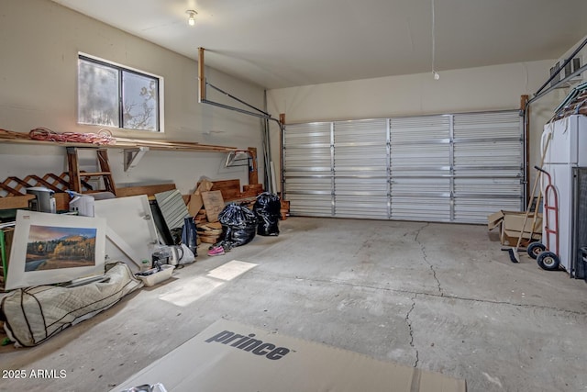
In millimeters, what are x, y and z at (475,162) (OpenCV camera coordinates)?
(3840, -696, 6879)

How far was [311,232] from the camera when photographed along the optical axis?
6.32m

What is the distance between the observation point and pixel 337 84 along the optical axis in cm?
793

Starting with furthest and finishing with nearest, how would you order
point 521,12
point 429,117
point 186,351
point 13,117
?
point 429,117 → point 521,12 → point 13,117 → point 186,351

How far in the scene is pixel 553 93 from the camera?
20.9 feet

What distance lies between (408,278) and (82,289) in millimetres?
3231

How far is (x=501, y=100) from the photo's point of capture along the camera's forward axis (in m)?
6.70

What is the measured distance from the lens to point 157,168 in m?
5.30

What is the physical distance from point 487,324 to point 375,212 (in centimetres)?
518

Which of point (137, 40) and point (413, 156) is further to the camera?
point (413, 156)

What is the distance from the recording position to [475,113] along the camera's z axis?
6.80 meters

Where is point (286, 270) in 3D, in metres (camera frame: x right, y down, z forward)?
(-0.08, 0.92, 4.02)

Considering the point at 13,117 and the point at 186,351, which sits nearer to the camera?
the point at 186,351

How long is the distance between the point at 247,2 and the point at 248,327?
154 inches

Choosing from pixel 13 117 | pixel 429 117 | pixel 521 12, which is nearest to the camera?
pixel 13 117

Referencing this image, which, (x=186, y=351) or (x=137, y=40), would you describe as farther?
(x=137, y=40)

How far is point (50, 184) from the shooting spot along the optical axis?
3.80 m

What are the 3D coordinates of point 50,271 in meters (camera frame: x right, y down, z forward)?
(-2.20, 0.68, 2.96)

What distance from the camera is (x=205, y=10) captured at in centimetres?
414

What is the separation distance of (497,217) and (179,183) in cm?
532

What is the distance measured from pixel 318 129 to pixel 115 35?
4.73m

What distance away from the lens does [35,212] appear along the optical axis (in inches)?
118

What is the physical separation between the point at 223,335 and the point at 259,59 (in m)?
5.77
